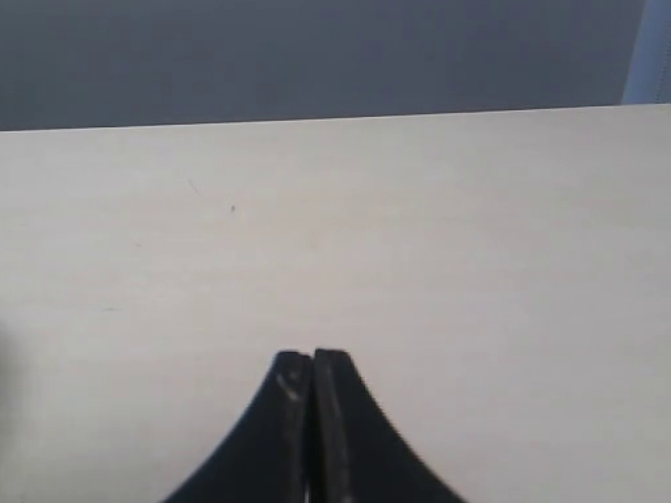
**Question:** how about the pale table near 491,238, is it farther than 20 cm from the camera
(Y/N)
**Answer:** Y.

**Question:** how about the surface at 433,277, is it farther than 80 cm from the camera
(Y/N)
**Answer:** N.

**Question:** how about the surface at 630,195, is it farther than 80 cm from the camera
(Y/N)
**Answer:** N.

